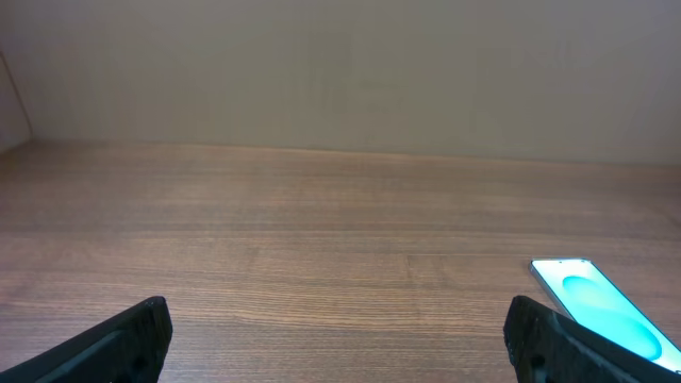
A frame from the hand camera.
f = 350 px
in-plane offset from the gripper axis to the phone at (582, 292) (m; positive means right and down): (0.238, 0.164)
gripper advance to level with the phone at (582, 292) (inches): 7.4
